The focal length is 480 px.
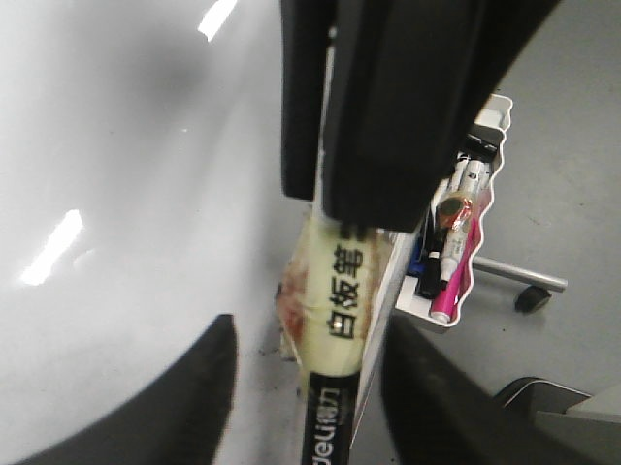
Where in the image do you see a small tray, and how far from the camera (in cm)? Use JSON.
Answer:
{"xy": [456, 263], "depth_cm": 38.2}

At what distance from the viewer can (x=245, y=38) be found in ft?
0.66

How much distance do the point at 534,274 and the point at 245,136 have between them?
1.01 meters

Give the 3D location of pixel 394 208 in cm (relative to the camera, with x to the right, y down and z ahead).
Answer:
(1.6, -0.1, 9.4)

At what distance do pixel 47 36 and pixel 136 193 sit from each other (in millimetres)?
54

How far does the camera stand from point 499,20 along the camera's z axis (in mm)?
95

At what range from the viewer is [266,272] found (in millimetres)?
187

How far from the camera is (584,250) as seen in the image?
45.64 inches

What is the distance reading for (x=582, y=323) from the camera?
107.4 cm

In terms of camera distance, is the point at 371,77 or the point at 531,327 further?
the point at 531,327

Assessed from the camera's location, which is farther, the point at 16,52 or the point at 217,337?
the point at 16,52

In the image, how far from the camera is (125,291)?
6.03 inches

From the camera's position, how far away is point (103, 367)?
0.14 metres

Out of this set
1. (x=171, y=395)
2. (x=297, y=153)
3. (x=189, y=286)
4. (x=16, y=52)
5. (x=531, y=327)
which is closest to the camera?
(x=171, y=395)

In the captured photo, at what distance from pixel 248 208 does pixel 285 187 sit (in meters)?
0.07

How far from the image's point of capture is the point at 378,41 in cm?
8.2

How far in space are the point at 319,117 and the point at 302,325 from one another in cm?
4.8

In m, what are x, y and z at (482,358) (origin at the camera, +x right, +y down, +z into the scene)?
(0.370, 0.314, 1.038)
